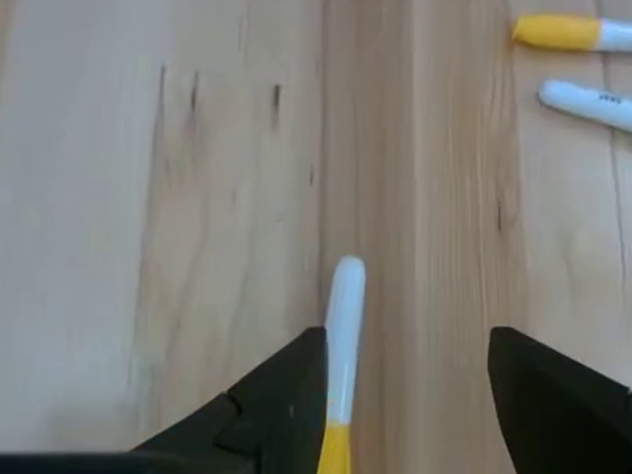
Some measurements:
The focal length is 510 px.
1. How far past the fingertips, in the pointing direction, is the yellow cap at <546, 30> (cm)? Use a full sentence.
Looking down the gripper's axis, the fingertips are behind the yellow cap at <546, 30> by 13.0 centimeters.
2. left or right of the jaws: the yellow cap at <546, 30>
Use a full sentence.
Compared with the jaws, the yellow cap at <546, 30> is off to the right.
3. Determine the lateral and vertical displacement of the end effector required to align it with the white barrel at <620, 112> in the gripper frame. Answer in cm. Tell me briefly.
Move 9.2 centimeters to the right and 4.4 centimeters up.
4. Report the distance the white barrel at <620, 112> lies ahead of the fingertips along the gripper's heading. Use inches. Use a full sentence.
In the pointing direction, the distance still to close between the jaws and the white barrel at <620, 112> is 4.6 inches.
